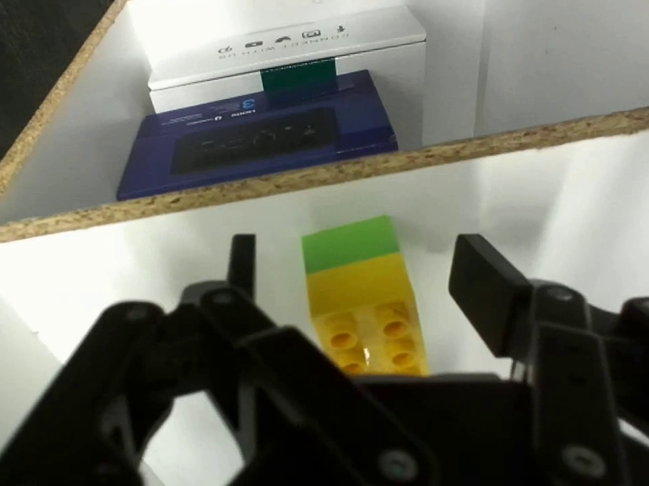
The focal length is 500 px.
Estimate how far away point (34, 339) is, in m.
0.196
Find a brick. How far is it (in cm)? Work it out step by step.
Pixel: (356, 287)
Edge pixels: (310, 313), (414, 293)
Size in the image = sqrt((414 - 310)^2 + (313 - 293)^2) = 106 px
Real size: about 3.1 cm
Distance from the camera = focal length * real size / size in the image = 500 * 3.1 / 106 = 14.6 cm
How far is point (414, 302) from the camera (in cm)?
14.4
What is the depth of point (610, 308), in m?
0.197
